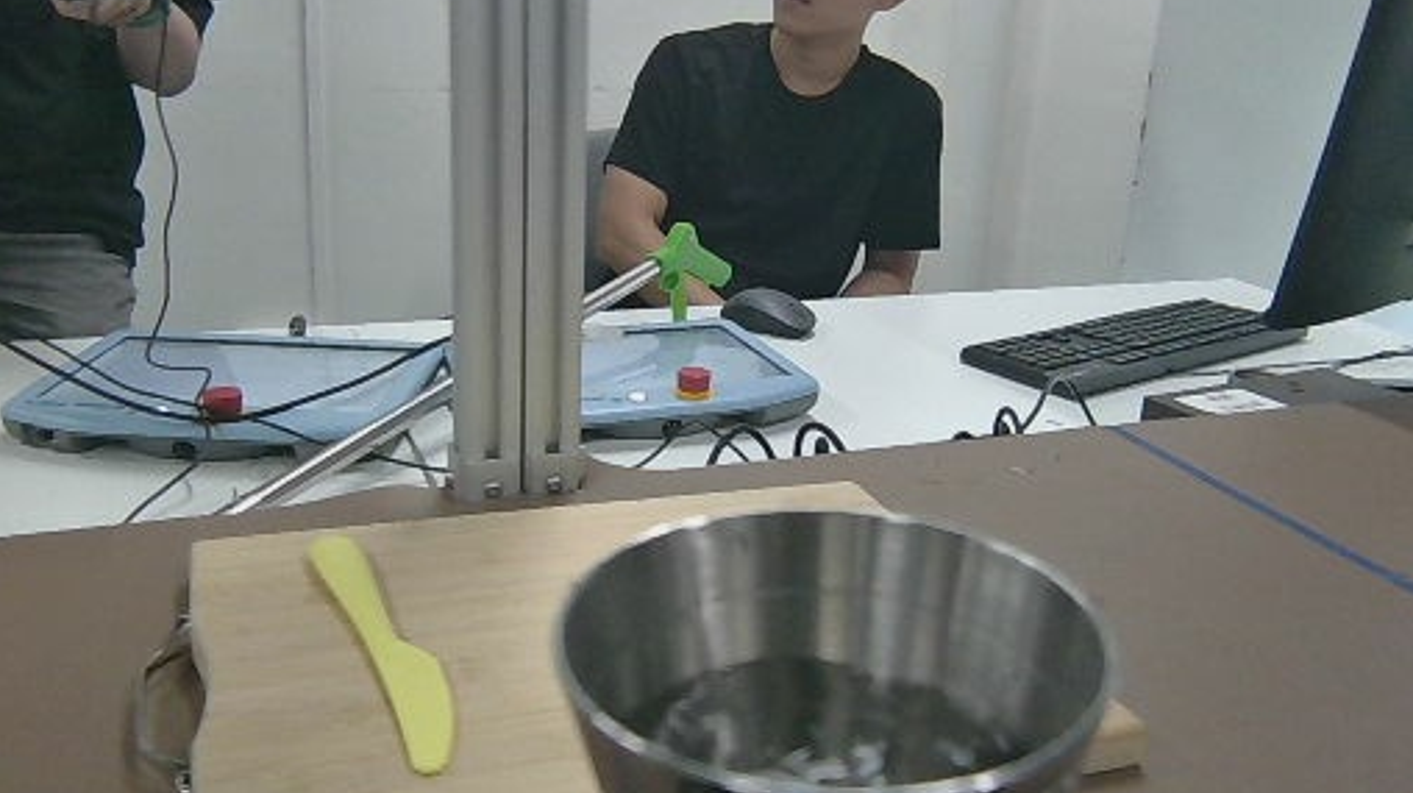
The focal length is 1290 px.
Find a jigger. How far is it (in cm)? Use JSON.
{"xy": [835, 710], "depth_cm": 14.0}
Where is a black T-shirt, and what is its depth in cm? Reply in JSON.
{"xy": [788, 182], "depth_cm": 182.5}
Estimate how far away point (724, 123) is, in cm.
180.2
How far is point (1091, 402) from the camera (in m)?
1.227
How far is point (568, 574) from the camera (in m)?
0.562
